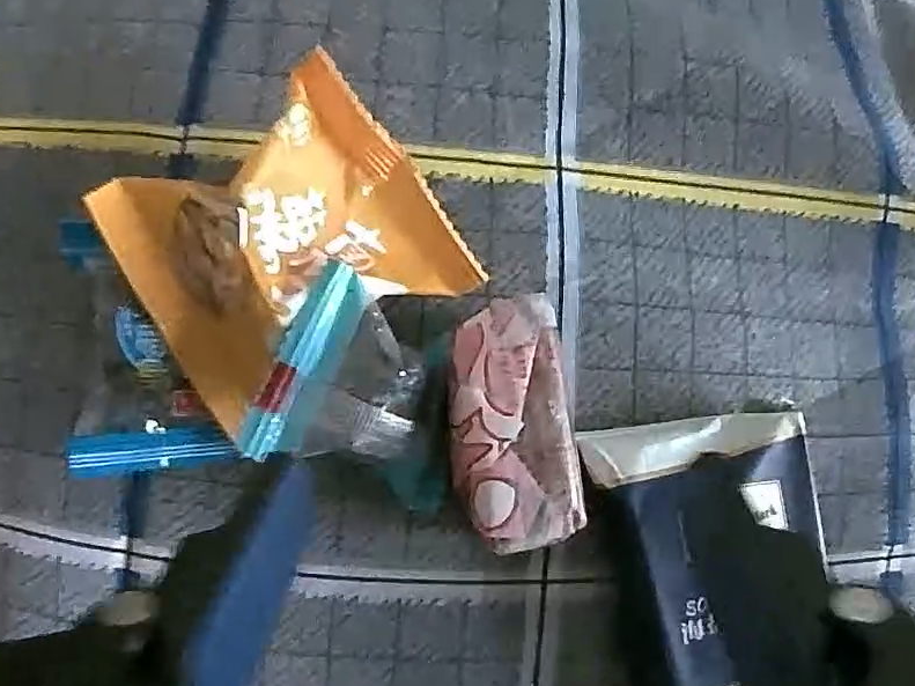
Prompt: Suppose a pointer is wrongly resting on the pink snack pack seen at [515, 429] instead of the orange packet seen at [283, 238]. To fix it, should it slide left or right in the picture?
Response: left

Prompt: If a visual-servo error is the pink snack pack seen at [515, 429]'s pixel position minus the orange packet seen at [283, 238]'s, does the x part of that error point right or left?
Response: right

